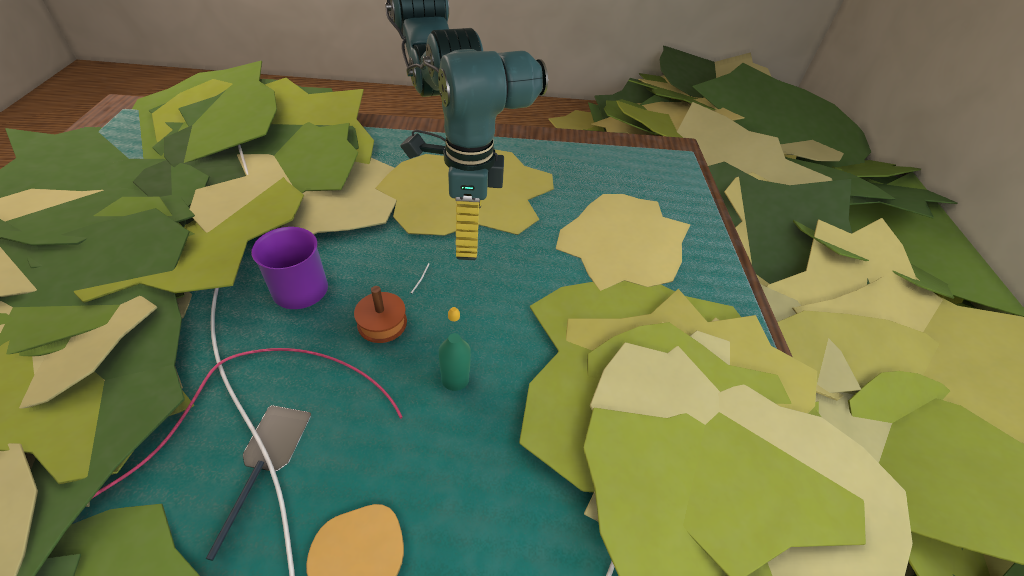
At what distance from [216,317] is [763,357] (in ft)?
4.137

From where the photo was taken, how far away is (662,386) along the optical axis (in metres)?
1.042

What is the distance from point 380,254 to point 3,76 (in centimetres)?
345.7

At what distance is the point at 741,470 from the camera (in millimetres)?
938

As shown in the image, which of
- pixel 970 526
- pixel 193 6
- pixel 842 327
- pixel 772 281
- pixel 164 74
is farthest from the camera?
pixel 164 74

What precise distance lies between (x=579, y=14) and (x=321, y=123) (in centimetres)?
229.1

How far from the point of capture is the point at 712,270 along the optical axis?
1353 millimetres

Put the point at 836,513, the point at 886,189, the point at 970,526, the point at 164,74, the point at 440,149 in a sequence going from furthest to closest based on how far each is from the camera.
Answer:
1. the point at 164,74
2. the point at 886,189
3. the point at 970,526
4. the point at 836,513
5. the point at 440,149

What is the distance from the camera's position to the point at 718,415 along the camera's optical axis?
1.022 meters

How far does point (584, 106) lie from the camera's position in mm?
3595

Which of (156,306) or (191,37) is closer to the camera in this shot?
(156,306)

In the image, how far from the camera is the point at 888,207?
2431mm

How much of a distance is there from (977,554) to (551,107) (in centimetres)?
316.1

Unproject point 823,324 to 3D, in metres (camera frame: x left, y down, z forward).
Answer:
(-1.119, 0.131, 1.758)

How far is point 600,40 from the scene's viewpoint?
11.000 feet

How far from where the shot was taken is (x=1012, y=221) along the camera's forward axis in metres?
2.041

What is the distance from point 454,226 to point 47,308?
934 mm

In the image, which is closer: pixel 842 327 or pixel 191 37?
pixel 842 327

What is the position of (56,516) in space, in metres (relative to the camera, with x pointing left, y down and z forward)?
(0.737, 0.370, 0.792)

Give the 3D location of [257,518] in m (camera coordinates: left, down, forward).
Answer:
(0.441, 0.399, 0.848)

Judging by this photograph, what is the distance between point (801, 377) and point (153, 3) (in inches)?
166.35

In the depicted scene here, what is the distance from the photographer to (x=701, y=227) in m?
1.476

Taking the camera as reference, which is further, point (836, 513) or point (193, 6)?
point (193, 6)
